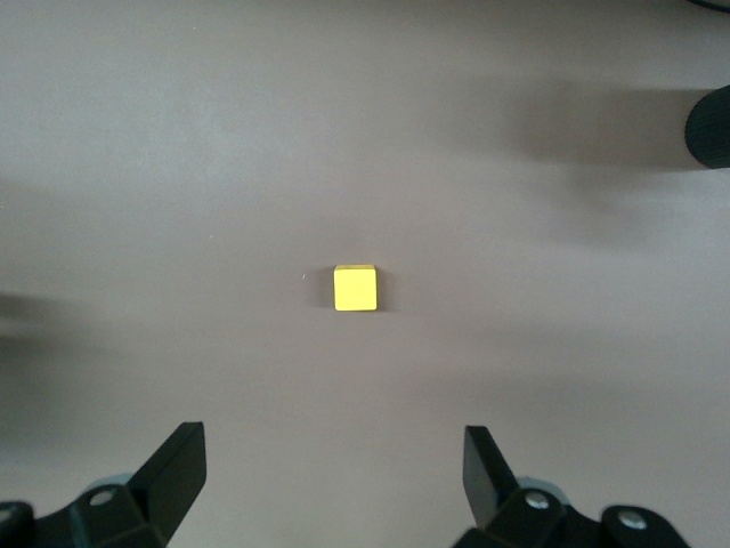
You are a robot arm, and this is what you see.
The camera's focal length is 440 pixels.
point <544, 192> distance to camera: 21.9 in
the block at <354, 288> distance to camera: 20.8 in
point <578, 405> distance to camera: 23.5 in
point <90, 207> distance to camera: 22.3 in
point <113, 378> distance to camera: 23.7 in
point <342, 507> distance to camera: 24.6 in
